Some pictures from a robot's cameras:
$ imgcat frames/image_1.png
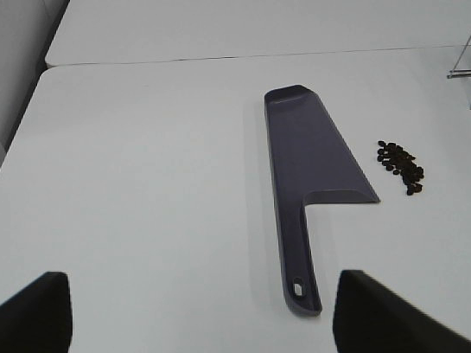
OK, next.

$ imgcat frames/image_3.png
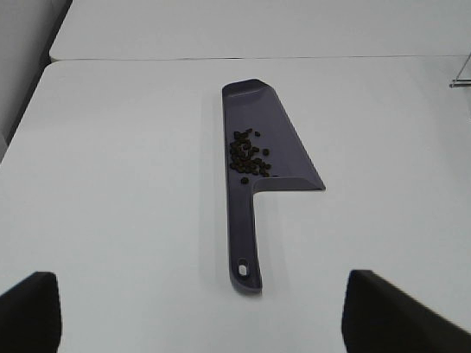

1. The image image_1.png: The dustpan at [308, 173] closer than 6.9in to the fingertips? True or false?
False.
